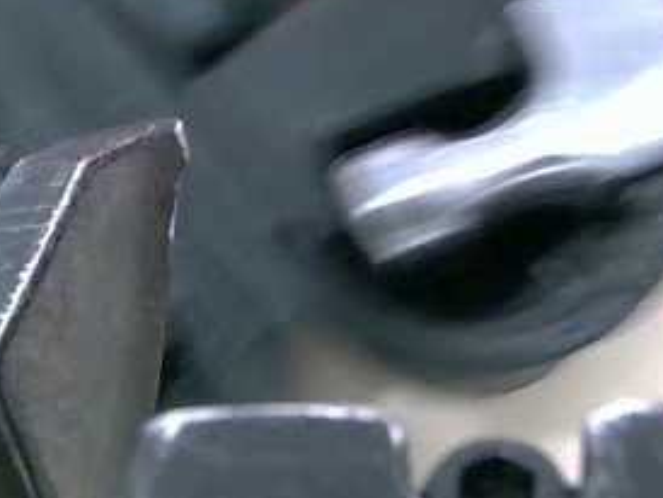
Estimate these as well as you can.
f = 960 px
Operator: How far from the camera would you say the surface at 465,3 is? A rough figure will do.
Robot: 0.16 metres
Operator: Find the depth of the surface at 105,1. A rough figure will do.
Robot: 0.17 metres
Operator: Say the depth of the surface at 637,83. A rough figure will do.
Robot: 0.15 metres
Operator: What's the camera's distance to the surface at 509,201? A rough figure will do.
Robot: 0.15 metres
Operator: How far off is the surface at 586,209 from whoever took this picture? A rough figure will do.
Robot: 0.15 metres
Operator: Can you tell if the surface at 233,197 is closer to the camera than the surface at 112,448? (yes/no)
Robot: no
